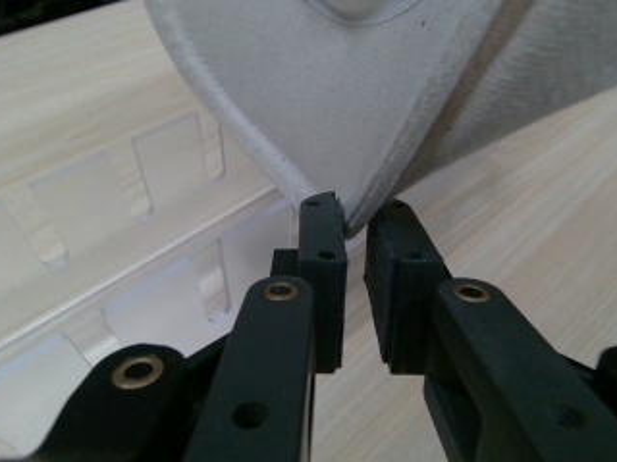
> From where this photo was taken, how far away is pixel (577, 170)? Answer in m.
Somewhere near 0.249 m.
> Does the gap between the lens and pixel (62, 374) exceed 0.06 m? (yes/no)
yes
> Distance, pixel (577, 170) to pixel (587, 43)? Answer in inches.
roughly 8.0 in
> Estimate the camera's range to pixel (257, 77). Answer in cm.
Its depth is about 16.6 cm.
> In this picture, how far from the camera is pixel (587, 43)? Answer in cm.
The camera is 7.8 cm from pixel (587, 43).
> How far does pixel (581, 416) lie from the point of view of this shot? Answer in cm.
Somewhere near 5.0 cm.
